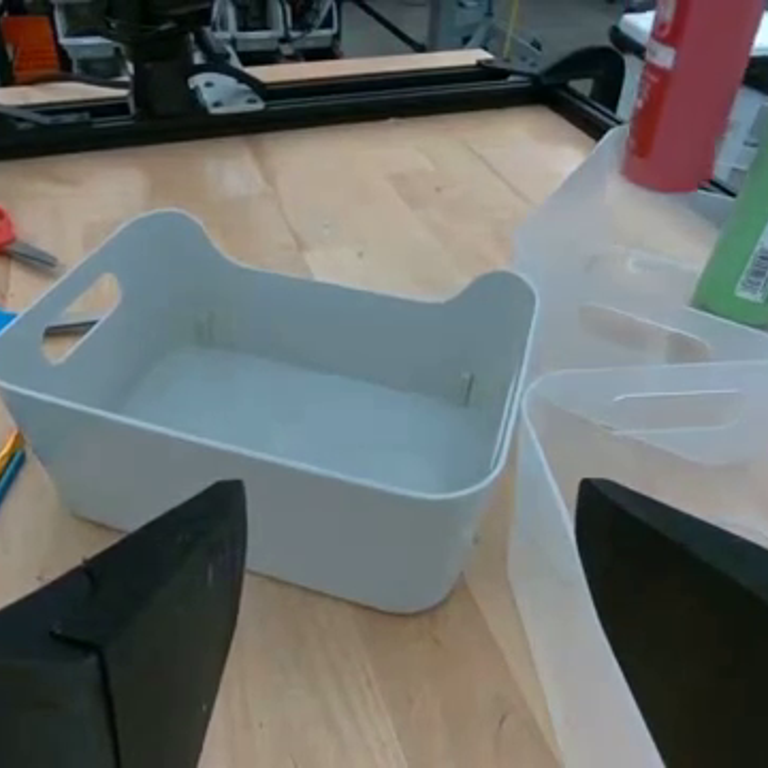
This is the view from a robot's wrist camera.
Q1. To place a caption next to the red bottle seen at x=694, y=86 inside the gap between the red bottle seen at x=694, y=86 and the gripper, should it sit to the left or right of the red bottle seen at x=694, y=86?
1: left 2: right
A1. 1: left

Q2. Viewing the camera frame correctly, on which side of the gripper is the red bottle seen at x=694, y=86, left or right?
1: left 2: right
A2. 2: right

